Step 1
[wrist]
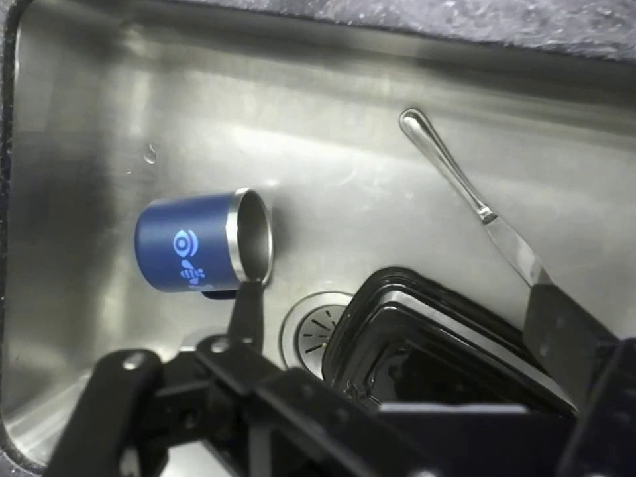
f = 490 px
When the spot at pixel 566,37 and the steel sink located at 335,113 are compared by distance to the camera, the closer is the spot at pixel 566,37.
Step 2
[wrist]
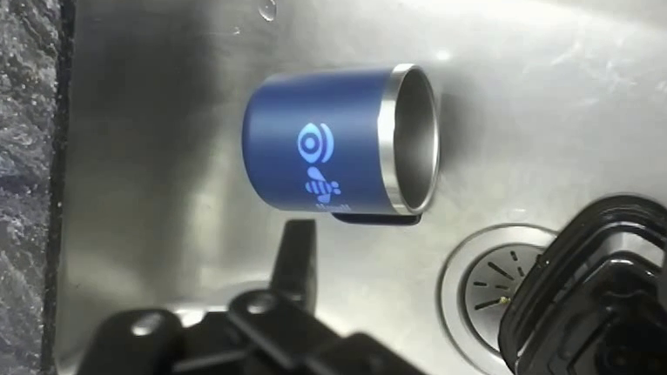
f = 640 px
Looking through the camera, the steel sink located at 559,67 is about 38 centimetres away.
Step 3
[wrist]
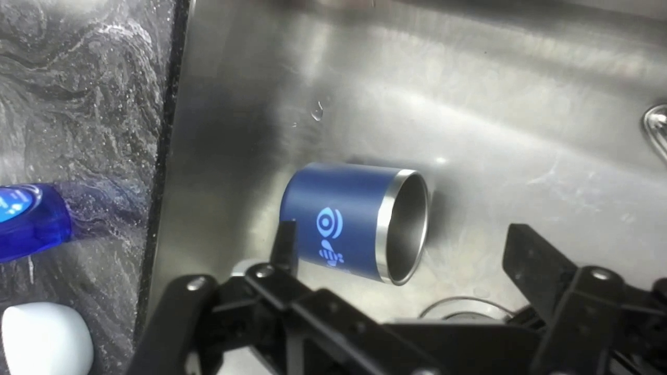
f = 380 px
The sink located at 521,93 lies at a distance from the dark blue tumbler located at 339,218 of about 17 centimetres.
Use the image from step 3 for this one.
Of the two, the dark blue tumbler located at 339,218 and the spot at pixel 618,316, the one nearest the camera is the spot at pixel 618,316.
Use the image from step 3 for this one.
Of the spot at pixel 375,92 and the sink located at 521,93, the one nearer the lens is the sink located at 521,93.
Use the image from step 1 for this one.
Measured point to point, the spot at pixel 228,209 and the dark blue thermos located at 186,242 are 5 centimetres apart.
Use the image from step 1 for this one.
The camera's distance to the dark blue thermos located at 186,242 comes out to 43 centimetres.
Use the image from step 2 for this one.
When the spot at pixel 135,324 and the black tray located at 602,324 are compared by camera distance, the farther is the black tray located at 602,324.
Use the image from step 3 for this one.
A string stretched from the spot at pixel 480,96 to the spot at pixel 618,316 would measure 25 centimetres.
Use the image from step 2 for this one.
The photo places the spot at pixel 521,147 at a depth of 41 centimetres.
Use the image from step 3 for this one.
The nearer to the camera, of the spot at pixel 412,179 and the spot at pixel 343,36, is the spot at pixel 412,179.
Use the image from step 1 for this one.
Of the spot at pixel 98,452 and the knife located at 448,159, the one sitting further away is the knife located at 448,159.
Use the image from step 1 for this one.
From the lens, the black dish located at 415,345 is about 42 centimetres away.
